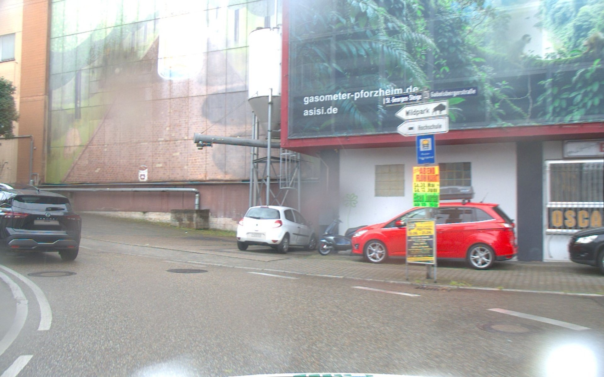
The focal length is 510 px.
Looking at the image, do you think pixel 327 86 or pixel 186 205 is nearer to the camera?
pixel 327 86

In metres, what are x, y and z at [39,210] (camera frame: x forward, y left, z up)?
(10.92, 5.75, -0.52)

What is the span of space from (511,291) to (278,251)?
849cm

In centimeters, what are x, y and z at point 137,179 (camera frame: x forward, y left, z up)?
(3026, 1007, 32)

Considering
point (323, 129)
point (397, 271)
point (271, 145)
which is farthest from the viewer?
point (271, 145)

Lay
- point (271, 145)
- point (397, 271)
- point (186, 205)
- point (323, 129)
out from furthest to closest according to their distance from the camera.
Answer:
point (186, 205)
point (271, 145)
point (323, 129)
point (397, 271)

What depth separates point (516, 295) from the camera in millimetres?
8802

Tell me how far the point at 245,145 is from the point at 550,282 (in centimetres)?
1563

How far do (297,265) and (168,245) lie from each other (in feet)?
19.6

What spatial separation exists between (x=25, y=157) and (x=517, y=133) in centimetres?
3166

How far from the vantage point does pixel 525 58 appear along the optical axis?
1374 cm

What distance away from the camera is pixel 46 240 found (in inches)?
426

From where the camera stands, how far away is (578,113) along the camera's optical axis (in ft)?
43.2

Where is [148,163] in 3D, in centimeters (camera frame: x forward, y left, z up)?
(2997, 935, 121)

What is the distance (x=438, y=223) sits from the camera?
13.4m

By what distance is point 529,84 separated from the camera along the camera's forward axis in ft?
44.8

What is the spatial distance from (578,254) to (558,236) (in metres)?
2.37

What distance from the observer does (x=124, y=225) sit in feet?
84.5

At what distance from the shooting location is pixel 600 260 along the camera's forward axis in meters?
11.7

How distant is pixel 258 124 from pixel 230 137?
2968mm

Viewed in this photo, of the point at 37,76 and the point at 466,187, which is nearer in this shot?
the point at 466,187

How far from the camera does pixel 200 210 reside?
88.2 ft

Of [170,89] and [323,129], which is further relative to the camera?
[170,89]
